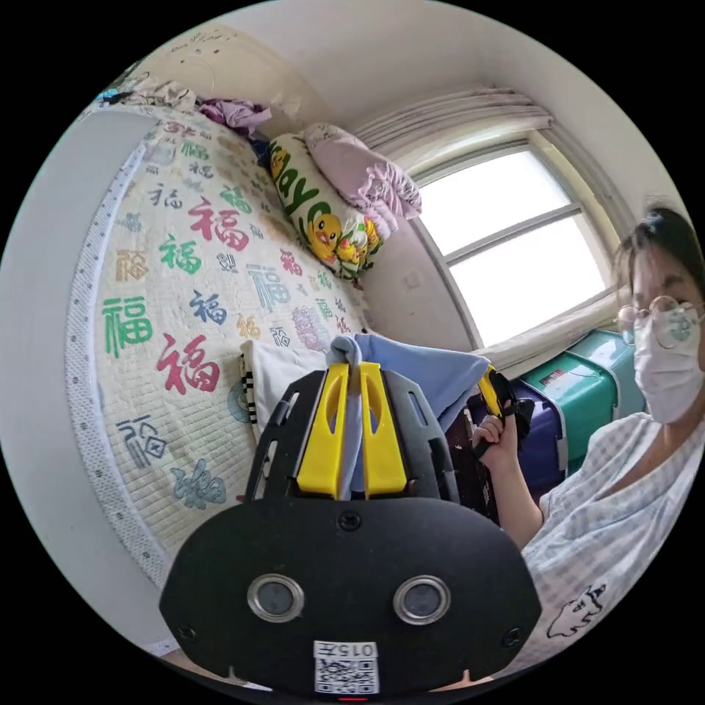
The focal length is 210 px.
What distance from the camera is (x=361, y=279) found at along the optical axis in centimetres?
146.3

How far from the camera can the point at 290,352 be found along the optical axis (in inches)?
19.38

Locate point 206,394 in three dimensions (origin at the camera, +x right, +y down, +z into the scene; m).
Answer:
(-0.268, 0.066, 0.313)

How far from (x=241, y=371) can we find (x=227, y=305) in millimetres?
166

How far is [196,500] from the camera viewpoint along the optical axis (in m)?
0.21

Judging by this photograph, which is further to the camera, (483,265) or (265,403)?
(483,265)

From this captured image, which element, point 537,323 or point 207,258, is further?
point 537,323

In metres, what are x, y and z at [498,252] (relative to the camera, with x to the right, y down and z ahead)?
(1.096, -0.804, 1.226)

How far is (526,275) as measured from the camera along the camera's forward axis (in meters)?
1.15

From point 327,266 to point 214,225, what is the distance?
2.389ft

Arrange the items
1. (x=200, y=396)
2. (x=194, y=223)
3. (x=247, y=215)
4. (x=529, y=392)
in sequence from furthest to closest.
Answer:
(x=529, y=392) → (x=247, y=215) → (x=194, y=223) → (x=200, y=396)

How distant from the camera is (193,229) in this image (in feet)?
1.24

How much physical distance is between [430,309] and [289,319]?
101.8cm

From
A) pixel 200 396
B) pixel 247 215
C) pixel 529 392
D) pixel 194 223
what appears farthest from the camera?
pixel 529 392

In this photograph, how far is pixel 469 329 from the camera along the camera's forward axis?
1224mm

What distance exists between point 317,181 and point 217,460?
1144 millimetres

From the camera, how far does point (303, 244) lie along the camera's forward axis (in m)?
0.95

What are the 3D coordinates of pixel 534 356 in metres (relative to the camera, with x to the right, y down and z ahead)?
(1.033, -0.010, 0.919)

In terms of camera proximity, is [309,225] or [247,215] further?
[309,225]

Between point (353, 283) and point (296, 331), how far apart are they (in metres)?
0.90

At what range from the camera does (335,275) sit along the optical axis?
117.4cm

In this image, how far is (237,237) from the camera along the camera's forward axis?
524 mm

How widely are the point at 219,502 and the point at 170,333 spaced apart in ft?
1.00
